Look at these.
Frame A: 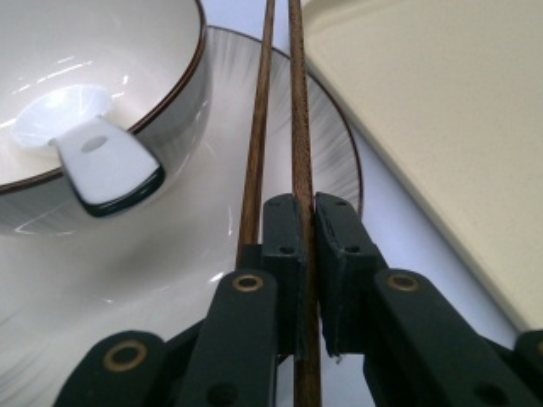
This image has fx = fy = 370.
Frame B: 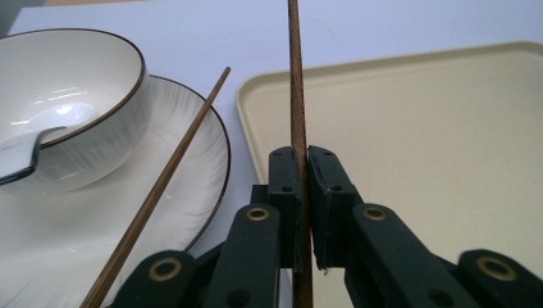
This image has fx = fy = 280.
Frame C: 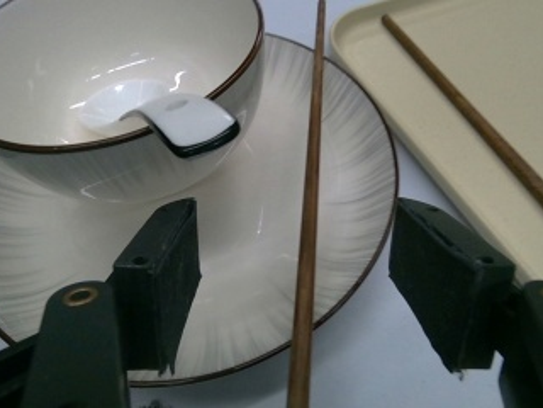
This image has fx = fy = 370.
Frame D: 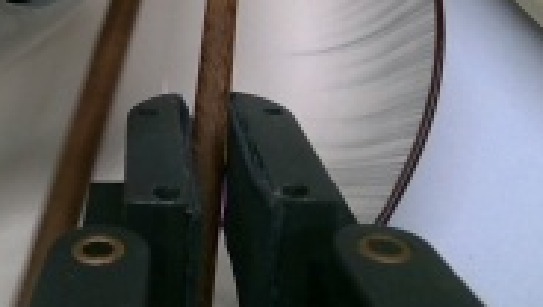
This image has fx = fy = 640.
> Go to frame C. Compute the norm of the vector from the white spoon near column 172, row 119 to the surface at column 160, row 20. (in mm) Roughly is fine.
112mm
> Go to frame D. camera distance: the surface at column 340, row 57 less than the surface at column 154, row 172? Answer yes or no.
No
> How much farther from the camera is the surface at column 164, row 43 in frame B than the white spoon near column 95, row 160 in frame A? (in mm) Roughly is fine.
232mm
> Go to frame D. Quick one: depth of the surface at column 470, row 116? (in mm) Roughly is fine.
157mm
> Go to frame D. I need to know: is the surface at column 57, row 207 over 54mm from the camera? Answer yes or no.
Yes
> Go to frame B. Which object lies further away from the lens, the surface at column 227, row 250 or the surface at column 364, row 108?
The surface at column 364, row 108
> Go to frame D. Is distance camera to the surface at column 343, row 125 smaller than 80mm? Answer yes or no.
No
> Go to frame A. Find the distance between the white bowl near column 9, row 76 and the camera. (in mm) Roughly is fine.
149mm
